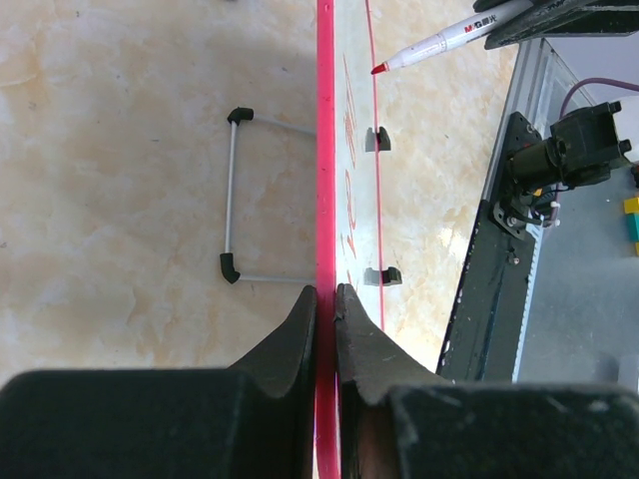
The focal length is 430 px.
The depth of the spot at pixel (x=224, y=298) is 35.6 cm.
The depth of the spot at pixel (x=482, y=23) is 19.2 cm.
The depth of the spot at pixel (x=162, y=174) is 34.8 cm.
